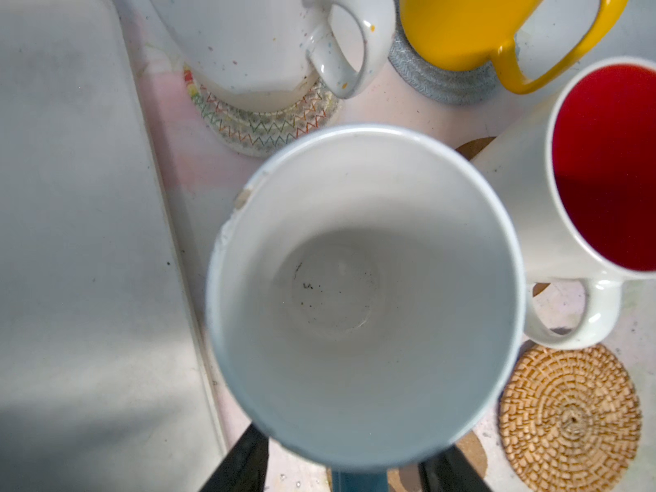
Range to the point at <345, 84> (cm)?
12.8 cm

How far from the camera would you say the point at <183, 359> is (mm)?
168 mm

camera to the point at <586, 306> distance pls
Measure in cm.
11.6 cm

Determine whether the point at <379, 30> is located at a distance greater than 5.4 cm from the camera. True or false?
True

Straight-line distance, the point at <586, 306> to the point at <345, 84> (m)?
0.143 m

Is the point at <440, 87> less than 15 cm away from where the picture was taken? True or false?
False

